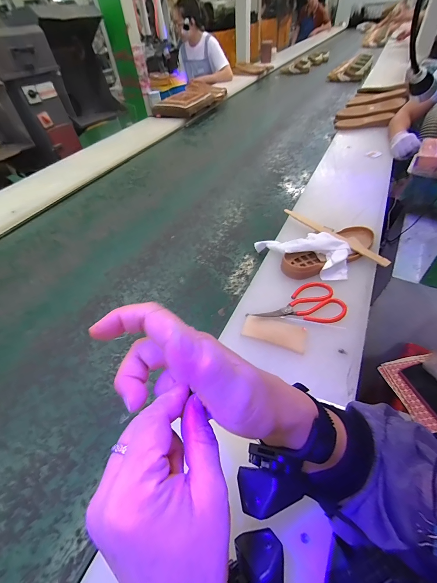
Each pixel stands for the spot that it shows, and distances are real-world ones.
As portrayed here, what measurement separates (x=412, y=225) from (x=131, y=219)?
0.910 metres

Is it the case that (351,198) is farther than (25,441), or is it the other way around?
(351,198)

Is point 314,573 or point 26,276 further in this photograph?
point 26,276

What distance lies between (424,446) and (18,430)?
596mm

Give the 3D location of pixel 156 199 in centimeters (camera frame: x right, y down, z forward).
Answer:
(-23.6, -34.9, 100.8)

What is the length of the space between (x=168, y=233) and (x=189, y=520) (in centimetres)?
79.5

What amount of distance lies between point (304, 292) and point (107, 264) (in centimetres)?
55.9

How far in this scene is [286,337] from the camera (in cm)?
49.0

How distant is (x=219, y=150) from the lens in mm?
1253

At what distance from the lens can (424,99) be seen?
0.581m

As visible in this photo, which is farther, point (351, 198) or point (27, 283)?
point (351, 198)

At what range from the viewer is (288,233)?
717 millimetres

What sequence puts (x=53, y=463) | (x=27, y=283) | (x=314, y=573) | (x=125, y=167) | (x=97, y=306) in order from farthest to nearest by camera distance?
(x=125, y=167) → (x=27, y=283) → (x=97, y=306) → (x=53, y=463) → (x=314, y=573)

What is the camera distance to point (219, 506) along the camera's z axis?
14.0cm

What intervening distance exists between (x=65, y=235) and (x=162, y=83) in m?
1.790

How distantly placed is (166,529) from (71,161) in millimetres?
1461

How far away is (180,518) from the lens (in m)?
0.127

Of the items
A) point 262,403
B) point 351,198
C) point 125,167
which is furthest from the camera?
point 125,167

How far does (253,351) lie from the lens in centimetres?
48.4

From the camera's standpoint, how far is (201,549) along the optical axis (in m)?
0.126

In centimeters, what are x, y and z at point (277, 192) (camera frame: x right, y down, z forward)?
(21.9, -36.7, 98.4)

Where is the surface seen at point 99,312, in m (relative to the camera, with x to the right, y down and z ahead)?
(-0.288, 0.051, 0.640)

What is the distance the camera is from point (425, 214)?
2.972 ft
